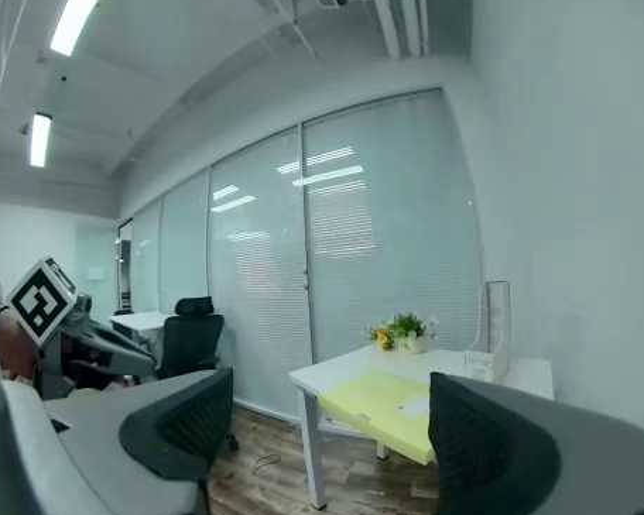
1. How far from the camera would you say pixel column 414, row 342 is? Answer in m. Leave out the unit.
0.85
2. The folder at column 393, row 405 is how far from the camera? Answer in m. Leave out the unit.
0.43
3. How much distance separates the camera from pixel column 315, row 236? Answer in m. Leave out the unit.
1.52
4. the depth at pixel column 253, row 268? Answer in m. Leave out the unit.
1.72
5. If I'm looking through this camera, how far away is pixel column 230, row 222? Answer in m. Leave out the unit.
1.91
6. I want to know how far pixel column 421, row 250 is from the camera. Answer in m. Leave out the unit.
1.21
